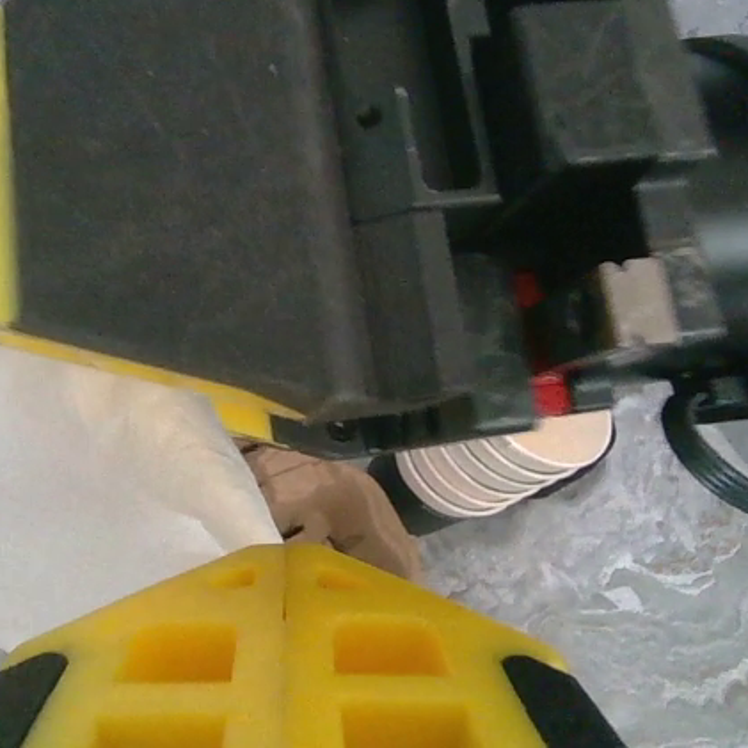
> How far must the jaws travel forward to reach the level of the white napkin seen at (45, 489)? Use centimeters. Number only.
2.8
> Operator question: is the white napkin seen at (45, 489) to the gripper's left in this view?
yes
